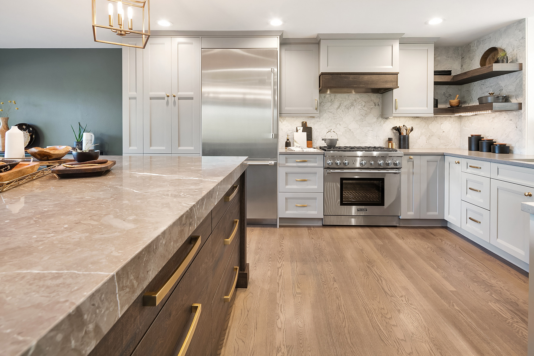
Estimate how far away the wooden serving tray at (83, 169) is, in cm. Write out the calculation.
Edges: (51, 172), (114, 165)
Actual size ~ 25.9 cm
Size in pixels = sqrt((114 - 51)**2 + (172 - 165)**2) = 63 px
Focal length ~ 320 px
Distance = focal length * actual size / size in pixels = 320 * 25.9 / 63 = 131.6 cm
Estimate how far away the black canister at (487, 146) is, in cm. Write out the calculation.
Edges: (478, 142), (494, 142)
Actual size ~ 17.4 cm
Size in pixels = 494 - 478 = 16 px
Distance = focal length * actual size / size in pixels = 320 * 17.4 / 16 = 348.0 cm
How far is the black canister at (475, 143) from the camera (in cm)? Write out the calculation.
Edges: (475, 134), (475, 150)
Actual size ~ 19.4 cm
Size in pixels = 150 - 134 = 16 px
Distance = focal length * actual size / size in pixels = 320 * 19.4 / 16 = 388.0 cm
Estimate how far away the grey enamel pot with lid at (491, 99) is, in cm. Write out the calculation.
Edges: (477, 99), (508, 97)
Actual size ~ 33.4 cm
Size in pixels = sqrt((508 - 477)**2 + (99 - 97)**2) = 31 px
Distance = focal length * actual size / size in pixels = 320 * 33.4 / 31 = 344.8 cm
